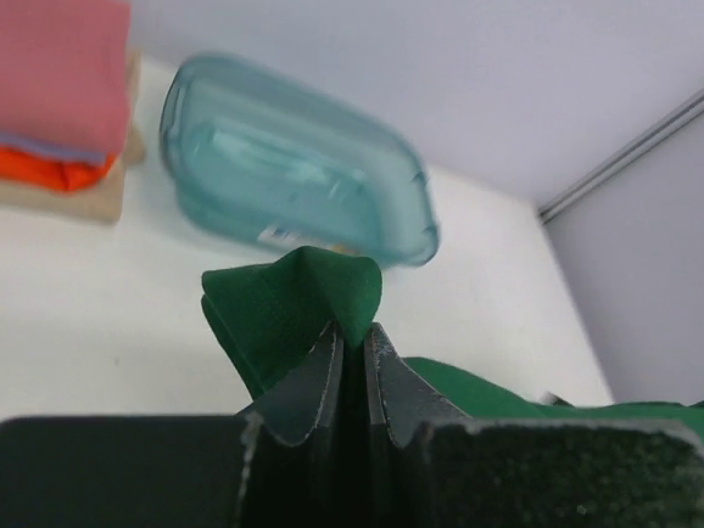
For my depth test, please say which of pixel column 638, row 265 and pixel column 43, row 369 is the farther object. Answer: I think pixel column 638, row 265.
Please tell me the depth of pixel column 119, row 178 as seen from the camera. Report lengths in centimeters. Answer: It's about 50.9 cm away.
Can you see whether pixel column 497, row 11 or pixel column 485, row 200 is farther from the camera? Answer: Pixel column 485, row 200 is the farther one.
